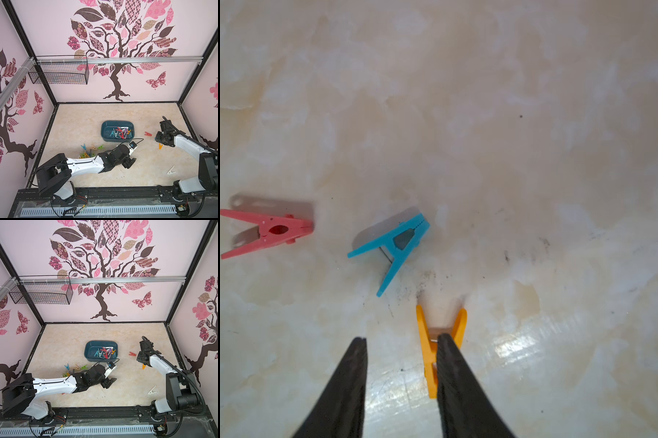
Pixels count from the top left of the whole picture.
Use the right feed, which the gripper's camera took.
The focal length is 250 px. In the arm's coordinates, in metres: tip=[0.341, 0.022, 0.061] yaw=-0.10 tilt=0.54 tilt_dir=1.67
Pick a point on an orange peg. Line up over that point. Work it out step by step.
Orange peg: pixel (424, 341)
Going straight down, the gripper lands at: (414, 310)
Gap right in the picture ~ 0.006 m
Gap up in the picture ~ -0.016 m
Picture right, in the arm's axes = (cos(yaw), sin(yaw)) = (cos(-0.10), sin(-0.10)) = (0.995, -0.100)
Picture up, in the arm's axes = (-sin(yaw), cos(yaw)) = (0.100, 0.995)
Move = gap right * picture right + gap up * picture up = 0.006 * (0.995, -0.100) + (-0.016) * (0.100, 0.995) = (0.004, -0.017) m
Goal = tip + move = (0.341, 0.022) + (0.004, -0.017) = (0.345, 0.005) m
Length of the move = sqrt(0.004**2 + (-0.017)**2) = 0.017 m
Lined up before the move (within 0.02 m)? 0.017 < 0.02, so yes
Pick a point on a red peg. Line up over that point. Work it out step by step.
Red peg: pixel (295, 228)
Going straight down, the gripper lands at: (414, 310)
Gap right in the picture ~ -0.071 m
Gap up in the picture ~ 0.045 m
Picture right, in the arm's axes = (cos(yaw), sin(yaw)) = (cos(-0.10), sin(-0.10)) = (0.995, -0.100)
Picture up, in the arm's axes = (-sin(yaw), cos(yaw)) = (0.100, 0.995)
Move = gap right * picture right + gap up * picture up = -0.071 * (0.995, -0.100) + 0.045 * (0.100, 0.995) = (-0.066, 0.052) m
Goal = tip + move = (0.341, 0.022) + (-0.066, 0.052) = (0.275, 0.074) m
Length of the move = sqrt((-0.066)**2 + 0.052**2) = 0.084 m
Lined up before the move (within 0.02 m)? 0.084 >= 0.02, so no
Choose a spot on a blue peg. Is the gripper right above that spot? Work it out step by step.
Blue peg: pixel (416, 227)
Going straight down, the gripper lands at: (414, 310)
Gap right in the picture ~ 0.001 m
Gap up in the picture ~ 0.046 m
Picture right, in the arm's axes = (cos(yaw), sin(yaw)) = (cos(-0.10), sin(-0.10)) = (0.995, -0.100)
Picture up, in the arm's axes = (-sin(yaw), cos(yaw)) = (0.100, 0.995)
Move = gap right * picture right + gap up * picture up = 0.001 * (0.995, -0.100) + 0.046 * (0.100, 0.995) = (0.006, 0.046) m
Goal = tip + move = (0.341, 0.022) + (0.006, 0.046) = (0.347, 0.068) m
Length of the move = sqrt(0.006**2 + 0.046**2) = 0.046 m
Lined up (within 0.02 m)? 0.046 >= 0.02, so no
